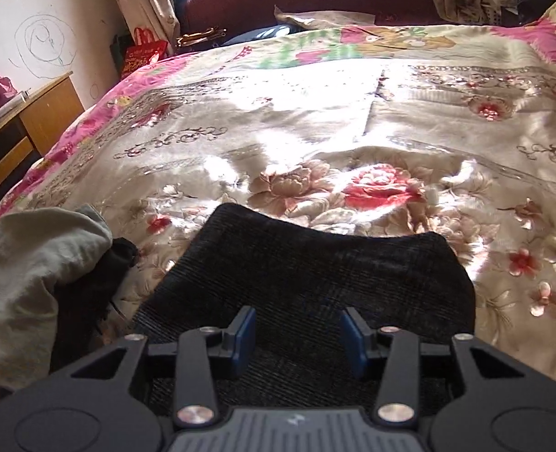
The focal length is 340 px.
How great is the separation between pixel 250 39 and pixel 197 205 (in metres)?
1.479

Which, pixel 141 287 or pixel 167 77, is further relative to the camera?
pixel 167 77

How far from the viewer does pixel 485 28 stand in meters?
0.841

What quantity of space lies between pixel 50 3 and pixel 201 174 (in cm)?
221.4

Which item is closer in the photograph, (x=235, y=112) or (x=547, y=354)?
(x=547, y=354)

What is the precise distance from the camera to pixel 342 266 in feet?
0.819

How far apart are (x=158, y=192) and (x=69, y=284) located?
196mm

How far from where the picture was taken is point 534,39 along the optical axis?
24.32 inches

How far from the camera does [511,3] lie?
1155 millimetres

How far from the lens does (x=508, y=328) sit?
0.221 metres

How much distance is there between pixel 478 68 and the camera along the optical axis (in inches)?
22.56

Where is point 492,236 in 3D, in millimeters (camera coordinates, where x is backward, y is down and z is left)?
(-291, 9, -213)

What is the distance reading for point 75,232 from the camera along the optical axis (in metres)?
0.333

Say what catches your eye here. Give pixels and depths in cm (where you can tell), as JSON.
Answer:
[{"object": "pants", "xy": [323, 274], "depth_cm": 24.9}, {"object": "wooden desk", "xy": [2, 141]}]

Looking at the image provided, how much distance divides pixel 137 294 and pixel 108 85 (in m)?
2.402

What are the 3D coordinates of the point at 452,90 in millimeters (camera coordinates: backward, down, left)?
(-526, -249, -315)

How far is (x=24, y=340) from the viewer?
243mm

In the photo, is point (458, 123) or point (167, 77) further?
point (167, 77)
